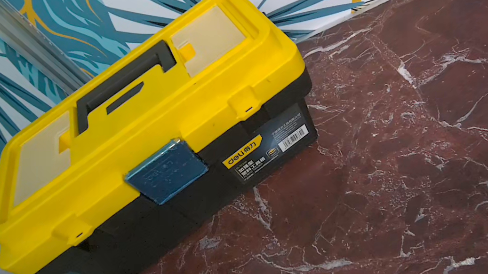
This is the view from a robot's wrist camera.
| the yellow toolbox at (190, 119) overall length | 13.9 inches. |
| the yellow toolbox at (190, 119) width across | 8.5 inches. |
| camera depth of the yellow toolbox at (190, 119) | 12.4 inches. |
